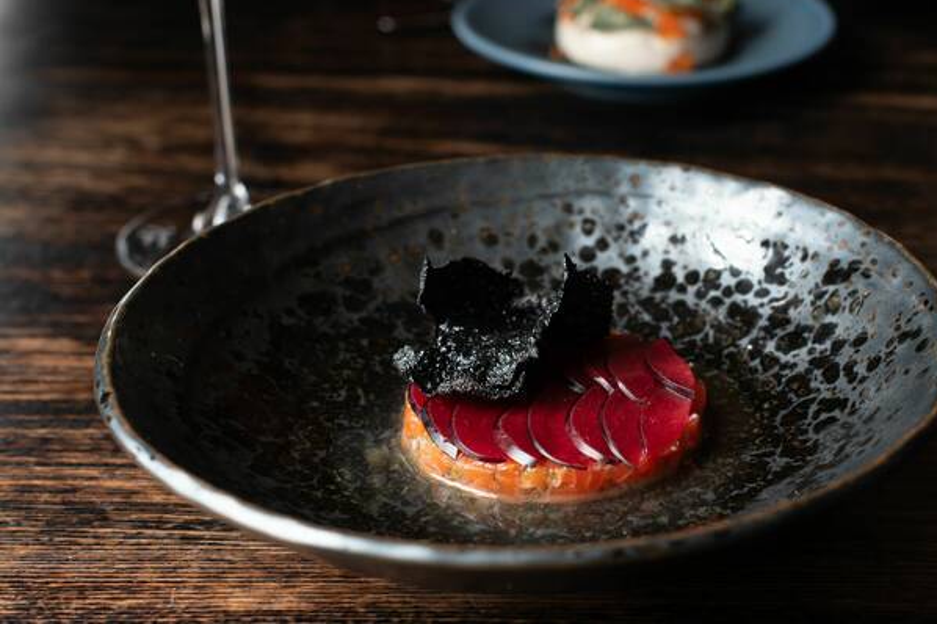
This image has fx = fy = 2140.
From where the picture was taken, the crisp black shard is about twenty-six inches away.
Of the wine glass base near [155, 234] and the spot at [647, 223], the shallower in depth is the spot at [647, 223].
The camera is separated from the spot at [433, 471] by twenty-five inches.
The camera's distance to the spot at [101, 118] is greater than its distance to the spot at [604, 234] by nine inches.
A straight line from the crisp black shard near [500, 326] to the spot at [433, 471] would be two inches long.
